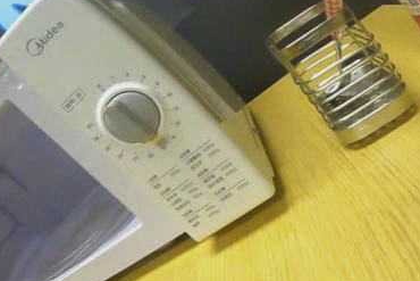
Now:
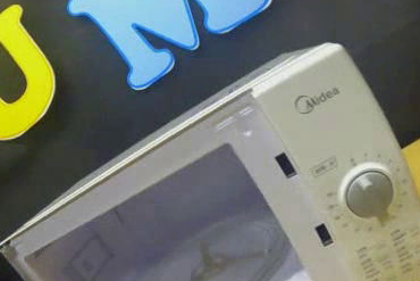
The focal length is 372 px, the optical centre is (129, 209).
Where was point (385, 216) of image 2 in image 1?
[162, 138]
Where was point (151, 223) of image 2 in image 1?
[53, 189]
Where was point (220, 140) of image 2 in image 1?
[1, 98]
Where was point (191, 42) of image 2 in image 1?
hidden
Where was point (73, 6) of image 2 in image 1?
out of view
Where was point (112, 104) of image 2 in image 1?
hidden
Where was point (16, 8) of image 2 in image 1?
out of view
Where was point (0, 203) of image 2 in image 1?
out of view
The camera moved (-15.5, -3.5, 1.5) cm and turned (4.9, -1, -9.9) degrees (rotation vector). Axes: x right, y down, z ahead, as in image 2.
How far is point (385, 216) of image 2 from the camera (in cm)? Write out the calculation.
Same point in image 1: (162, 138)
Lens distortion: too large to triangulate
Depth ~ 23.3 cm
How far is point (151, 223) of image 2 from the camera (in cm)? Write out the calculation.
Same point in image 1: (53, 189)
Lens distortion: small
With the camera's turn undone = (53, 189) rotated by (-4.9, 1, 9.9) degrees = (62, 209)
Disparity in x = 62 - 151 = -89 px
Pixels from centre = 62 - 129 = -67 px
Depth = (focal length * move right - pixels from centre * move ahead) / disparity = (372 * (-15.5) - (-67) * 1.5) / (-89) = (-5766 - (-100.5)) / (-89) = -5665.5 / (-89) = 63.7 cm
